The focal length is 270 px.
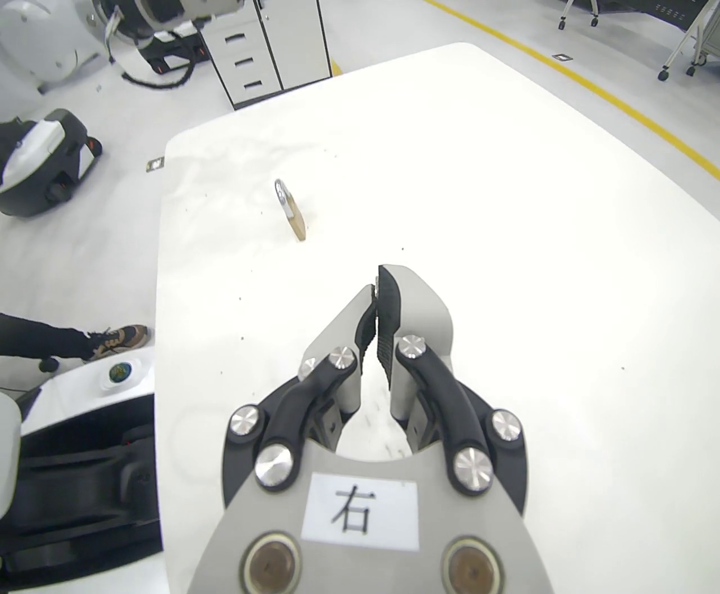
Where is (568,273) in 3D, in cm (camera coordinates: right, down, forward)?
(18.3, -0.8, 23.7)

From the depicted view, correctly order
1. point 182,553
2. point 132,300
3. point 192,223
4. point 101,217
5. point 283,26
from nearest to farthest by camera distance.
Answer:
point 182,553
point 192,223
point 132,300
point 101,217
point 283,26

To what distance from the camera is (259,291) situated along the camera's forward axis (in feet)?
0.91

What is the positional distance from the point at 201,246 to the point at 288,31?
211.8cm

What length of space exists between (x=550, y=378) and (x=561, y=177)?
0.23m

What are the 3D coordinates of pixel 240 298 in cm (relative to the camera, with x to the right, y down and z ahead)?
(-13.0, 1.6, 27.7)

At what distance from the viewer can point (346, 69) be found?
88.39 inches

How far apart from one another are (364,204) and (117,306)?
1.41 metres

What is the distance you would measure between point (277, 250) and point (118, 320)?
127.8cm

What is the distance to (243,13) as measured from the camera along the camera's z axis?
1548 millimetres

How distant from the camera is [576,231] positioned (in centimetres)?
25.8

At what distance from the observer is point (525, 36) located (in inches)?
87.29

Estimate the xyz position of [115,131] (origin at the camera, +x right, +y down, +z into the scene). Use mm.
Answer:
(-2158, -1299, 2106)

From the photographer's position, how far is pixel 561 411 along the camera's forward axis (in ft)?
0.61

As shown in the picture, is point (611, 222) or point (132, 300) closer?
point (611, 222)

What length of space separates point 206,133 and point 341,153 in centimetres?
28.6

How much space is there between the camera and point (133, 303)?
1.14 metres

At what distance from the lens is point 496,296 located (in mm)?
236

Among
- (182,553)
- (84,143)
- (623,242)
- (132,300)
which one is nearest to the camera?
(182,553)

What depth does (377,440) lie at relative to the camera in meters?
0.19

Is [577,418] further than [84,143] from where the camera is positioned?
No

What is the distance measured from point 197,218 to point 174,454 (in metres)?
0.28

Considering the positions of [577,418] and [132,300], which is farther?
[132,300]
